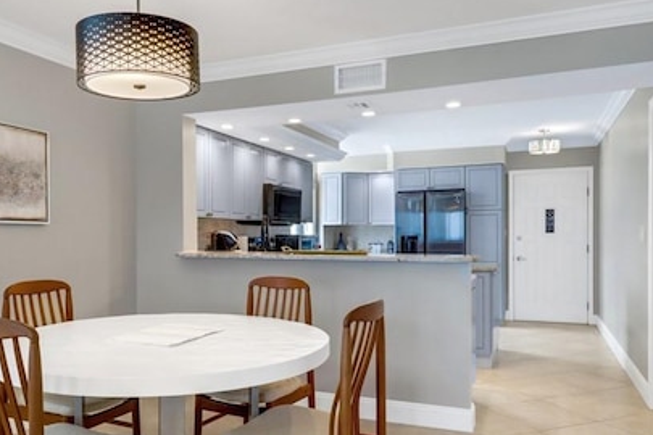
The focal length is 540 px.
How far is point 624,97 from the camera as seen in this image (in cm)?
493

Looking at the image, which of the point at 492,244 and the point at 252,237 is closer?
the point at 252,237

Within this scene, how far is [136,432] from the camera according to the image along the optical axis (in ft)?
7.79

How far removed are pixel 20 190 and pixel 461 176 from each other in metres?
5.47

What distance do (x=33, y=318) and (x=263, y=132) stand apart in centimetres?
306

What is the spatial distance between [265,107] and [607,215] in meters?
4.49

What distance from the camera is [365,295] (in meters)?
3.43

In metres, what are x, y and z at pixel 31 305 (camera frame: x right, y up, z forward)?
(-1.41, -0.42, 2.46)

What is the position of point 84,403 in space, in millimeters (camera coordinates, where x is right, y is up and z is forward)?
(-1003, -772, 2114)

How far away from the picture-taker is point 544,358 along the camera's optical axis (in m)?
5.15

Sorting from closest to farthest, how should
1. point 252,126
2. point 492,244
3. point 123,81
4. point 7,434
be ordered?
point 7,434
point 123,81
point 252,126
point 492,244

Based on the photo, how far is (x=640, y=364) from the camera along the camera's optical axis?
4.12m

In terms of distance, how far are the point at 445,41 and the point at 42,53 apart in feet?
7.99

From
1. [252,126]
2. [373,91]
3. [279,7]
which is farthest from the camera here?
[252,126]

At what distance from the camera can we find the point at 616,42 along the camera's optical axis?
299cm

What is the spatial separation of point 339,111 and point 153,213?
5.12 feet

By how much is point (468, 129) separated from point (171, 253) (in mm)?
3757

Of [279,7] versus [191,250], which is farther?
[191,250]

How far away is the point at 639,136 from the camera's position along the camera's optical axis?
445 cm

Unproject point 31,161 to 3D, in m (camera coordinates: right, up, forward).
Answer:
(-1.77, 0.33, 3.15)

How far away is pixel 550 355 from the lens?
208 inches

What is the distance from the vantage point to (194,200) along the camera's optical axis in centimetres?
404

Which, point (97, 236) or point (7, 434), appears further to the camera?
point (97, 236)
